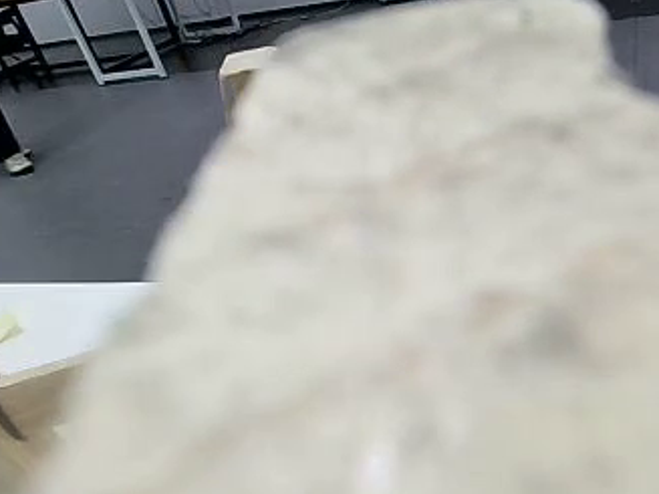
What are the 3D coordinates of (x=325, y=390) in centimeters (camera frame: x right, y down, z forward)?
(0.0, 1.6, 7.1)

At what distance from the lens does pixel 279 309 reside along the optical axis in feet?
0.267

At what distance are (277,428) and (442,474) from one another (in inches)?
0.75

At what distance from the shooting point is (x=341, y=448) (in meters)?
0.065

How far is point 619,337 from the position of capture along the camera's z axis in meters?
0.071

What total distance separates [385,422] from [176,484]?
23 millimetres

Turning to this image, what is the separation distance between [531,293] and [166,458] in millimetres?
47

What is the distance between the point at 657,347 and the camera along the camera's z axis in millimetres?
71

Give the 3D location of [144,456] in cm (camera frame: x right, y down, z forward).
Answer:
(-2.0, 2.4, 7.2)

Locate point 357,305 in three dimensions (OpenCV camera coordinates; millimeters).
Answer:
(4, 7, 78)

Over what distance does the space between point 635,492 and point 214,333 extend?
54mm

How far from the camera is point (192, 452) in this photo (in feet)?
0.229

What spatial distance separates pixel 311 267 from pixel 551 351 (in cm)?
3.4

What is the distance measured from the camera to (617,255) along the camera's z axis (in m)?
0.080

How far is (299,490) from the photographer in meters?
0.063

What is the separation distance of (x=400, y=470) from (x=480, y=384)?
1.3 centimetres

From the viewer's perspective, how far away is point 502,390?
6.6 centimetres

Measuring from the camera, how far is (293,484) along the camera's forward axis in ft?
0.208
